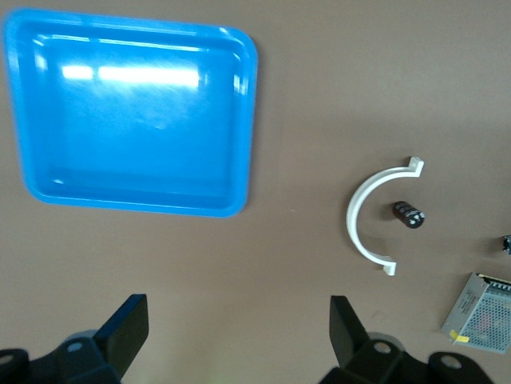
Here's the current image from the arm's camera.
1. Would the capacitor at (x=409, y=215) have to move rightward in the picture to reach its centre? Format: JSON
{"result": "no"}
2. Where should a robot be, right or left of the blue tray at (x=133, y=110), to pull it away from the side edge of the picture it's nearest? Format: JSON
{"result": "right"}
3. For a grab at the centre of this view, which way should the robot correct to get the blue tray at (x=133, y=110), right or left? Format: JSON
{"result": "left"}
